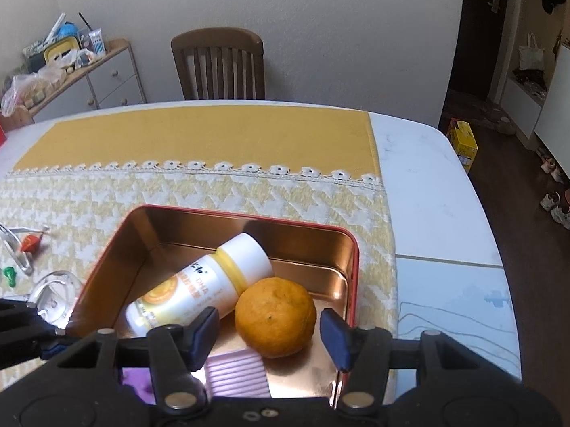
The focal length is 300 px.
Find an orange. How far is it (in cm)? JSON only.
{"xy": [275, 315], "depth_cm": 17.3}
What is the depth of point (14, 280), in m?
0.266
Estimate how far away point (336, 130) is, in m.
0.391
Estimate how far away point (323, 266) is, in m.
0.237
